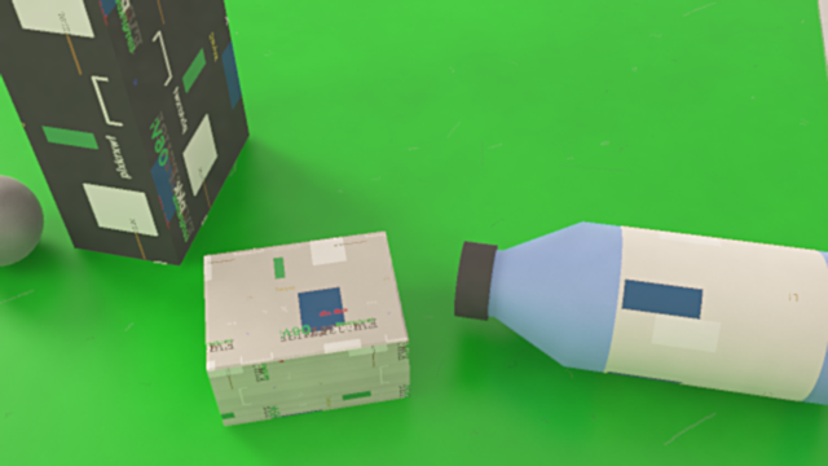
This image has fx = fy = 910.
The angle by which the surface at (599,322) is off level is 59 deg.
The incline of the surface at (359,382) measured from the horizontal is 90 deg.
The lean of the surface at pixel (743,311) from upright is 54 deg.
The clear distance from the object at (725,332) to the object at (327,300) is 21 mm.
